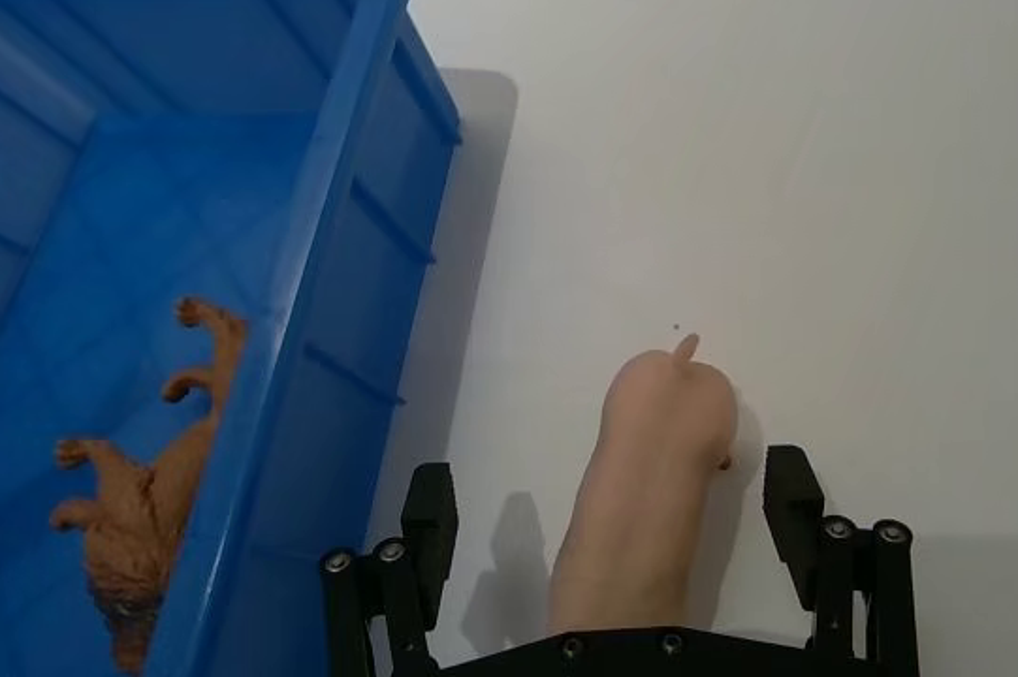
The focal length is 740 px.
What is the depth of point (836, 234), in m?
0.22
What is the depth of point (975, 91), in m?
0.23
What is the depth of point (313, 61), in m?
0.25
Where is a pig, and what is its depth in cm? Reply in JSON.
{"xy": [668, 422], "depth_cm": 16.2}
